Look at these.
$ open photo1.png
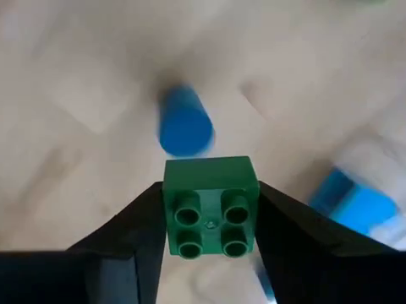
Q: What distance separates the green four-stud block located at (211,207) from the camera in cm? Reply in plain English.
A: Approximately 9.5 cm.
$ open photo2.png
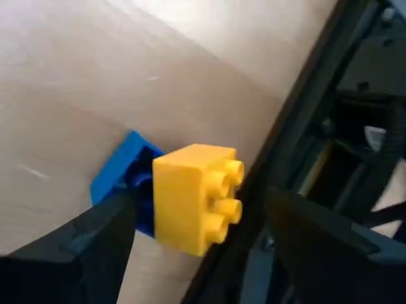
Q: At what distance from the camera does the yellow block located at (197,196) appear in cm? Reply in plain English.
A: Maybe 8.8 cm.
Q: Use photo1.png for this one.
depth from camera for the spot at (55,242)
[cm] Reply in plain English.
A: 22.9 cm from the camera.
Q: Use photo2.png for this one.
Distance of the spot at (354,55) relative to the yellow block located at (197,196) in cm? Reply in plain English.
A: Estimated: 10.1 cm.
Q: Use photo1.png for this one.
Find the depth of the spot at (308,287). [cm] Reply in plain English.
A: Maybe 6.7 cm.
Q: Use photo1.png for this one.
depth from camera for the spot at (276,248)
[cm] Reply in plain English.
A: Roughly 8.3 cm.
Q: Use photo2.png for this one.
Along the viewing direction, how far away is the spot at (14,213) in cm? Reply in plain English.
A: About 10.6 cm.
